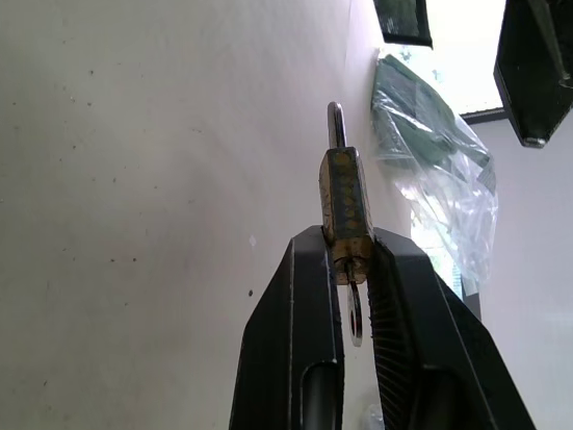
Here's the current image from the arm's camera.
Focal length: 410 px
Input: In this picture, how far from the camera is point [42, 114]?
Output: 109mm
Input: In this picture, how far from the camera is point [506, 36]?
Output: 122mm
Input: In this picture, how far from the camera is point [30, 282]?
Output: 101mm
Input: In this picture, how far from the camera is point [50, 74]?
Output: 112mm
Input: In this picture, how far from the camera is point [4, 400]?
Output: 93mm
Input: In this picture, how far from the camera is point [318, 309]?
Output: 67mm
